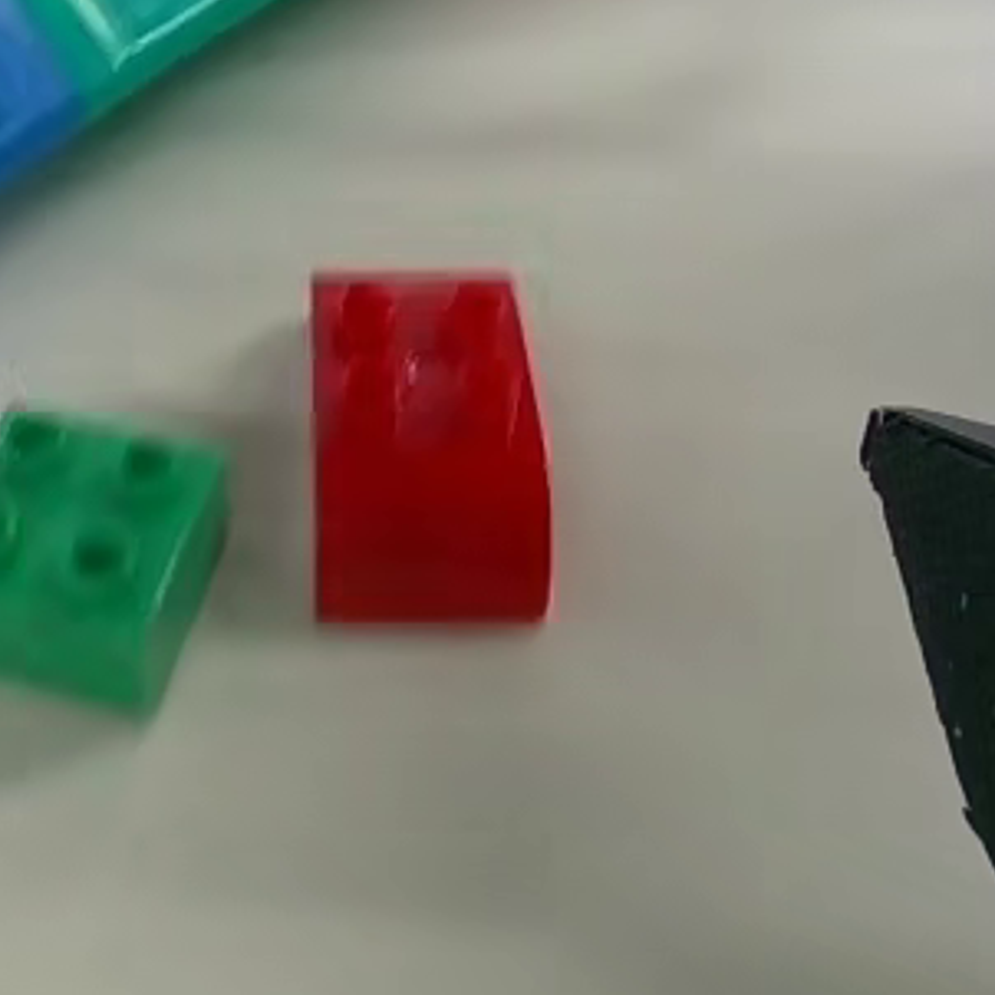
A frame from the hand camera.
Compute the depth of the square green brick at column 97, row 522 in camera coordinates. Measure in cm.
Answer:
Approximately 15.8 centimetres.
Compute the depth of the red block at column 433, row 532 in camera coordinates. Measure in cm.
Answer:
Approximately 16.5 centimetres.
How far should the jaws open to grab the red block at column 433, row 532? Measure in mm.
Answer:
Probably around 30 millimetres.
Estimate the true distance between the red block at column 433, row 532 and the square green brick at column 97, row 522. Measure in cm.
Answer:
Best guess: 4.2 centimetres.
